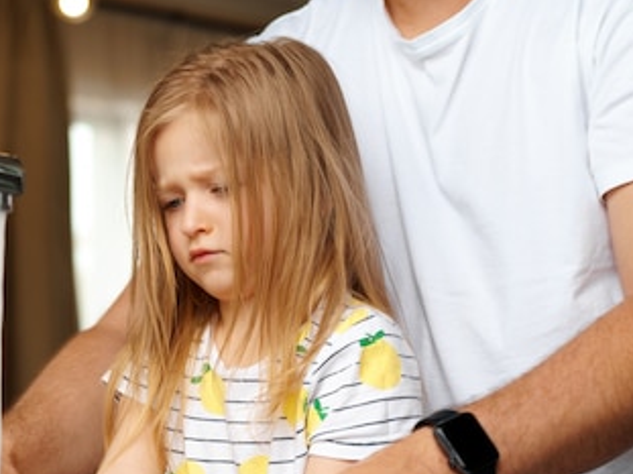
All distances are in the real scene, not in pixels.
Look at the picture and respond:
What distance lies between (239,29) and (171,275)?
521 centimetres

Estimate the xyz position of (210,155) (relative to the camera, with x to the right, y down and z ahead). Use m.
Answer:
(-0.10, -0.08, 1.56)

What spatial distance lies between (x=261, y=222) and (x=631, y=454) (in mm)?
431

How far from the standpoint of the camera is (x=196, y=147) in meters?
1.56

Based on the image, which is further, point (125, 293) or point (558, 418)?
point (125, 293)

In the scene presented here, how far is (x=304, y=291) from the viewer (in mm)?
1532

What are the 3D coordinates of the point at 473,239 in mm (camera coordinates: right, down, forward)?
(154, 2, 1607)

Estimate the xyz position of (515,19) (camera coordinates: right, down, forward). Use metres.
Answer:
(0.19, -0.21, 1.61)

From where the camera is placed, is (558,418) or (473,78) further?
(473,78)

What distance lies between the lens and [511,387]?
1.25 metres

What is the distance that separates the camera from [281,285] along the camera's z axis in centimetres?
153

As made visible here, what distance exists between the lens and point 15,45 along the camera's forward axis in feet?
19.4

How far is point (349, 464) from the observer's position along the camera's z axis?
140 centimetres

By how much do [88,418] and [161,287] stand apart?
0.58 feet

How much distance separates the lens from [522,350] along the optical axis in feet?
5.18

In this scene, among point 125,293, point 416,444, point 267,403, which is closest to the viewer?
point 416,444

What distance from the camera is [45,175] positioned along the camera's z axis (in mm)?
5895

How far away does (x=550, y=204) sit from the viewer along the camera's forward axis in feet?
5.16

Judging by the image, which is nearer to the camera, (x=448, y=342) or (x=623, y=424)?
(x=623, y=424)

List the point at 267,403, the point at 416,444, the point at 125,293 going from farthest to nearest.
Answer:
1. the point at 125,293
2. the point at 267,403
3. the point at 416,444

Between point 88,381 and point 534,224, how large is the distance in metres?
0.50

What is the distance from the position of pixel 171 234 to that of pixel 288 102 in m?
0.17

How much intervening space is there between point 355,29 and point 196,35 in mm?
4934
